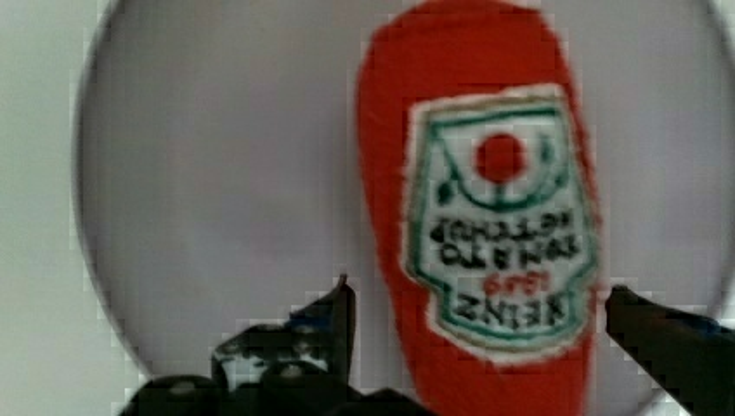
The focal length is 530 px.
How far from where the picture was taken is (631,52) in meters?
0.193

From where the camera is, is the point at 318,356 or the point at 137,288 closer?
the point at 318,356

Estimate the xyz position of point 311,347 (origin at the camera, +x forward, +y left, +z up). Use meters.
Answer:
(0.114, 0.014, -0.031)

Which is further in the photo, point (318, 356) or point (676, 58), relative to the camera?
point (676, 58)

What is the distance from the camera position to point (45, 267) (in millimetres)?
198

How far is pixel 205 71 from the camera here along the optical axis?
195 mm

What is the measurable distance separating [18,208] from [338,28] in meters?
0.137

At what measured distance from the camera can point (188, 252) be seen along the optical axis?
0.202 metres

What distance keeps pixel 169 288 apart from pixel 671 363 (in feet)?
0.545

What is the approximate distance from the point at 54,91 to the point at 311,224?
0.107 metres

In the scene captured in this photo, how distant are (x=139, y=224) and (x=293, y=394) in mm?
130

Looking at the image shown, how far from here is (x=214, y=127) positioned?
199mm

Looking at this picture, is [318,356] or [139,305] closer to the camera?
[318,356]

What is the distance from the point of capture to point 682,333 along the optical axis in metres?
0.132

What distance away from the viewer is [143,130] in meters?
0.195

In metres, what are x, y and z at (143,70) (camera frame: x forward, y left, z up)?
(0.193, 0.084, 0.048)

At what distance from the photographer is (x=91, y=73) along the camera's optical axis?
0.198 m

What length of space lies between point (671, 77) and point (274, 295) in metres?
0.166

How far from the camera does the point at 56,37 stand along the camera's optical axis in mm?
200

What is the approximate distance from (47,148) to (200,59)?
66 mm

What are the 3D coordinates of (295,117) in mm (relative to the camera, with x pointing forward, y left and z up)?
(201, 30, 33)
